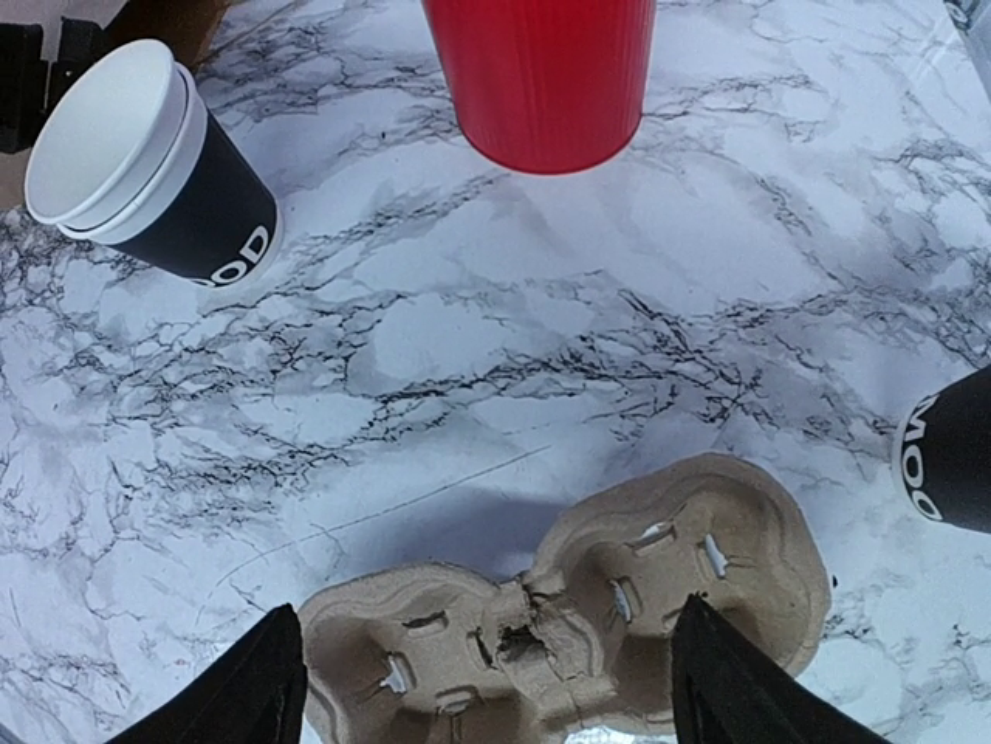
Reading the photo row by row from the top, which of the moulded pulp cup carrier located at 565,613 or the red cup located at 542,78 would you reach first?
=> The red cup
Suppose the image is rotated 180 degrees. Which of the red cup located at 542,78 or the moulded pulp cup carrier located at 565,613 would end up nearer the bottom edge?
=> The red cup
